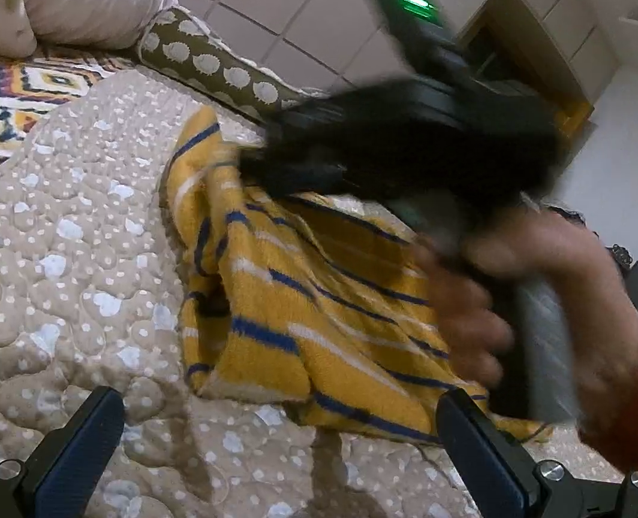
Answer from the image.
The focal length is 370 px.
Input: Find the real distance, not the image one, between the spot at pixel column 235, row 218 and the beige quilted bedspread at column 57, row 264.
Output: 0.079 metres
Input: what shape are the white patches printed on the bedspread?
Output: They're mostly heart-shaped, with small round dots between them.
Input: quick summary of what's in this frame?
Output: A hand holds a black gripper device that is pinching a striped yellow cloth on a beige quilted bed, with cushions behind and another gripper's jaws at the bottom edge.
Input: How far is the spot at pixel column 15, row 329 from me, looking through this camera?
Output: 0.091 metres
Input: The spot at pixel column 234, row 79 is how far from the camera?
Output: 0.516 metres
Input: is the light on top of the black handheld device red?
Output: No, the light on it is green.
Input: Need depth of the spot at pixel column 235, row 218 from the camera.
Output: 0.129 metres
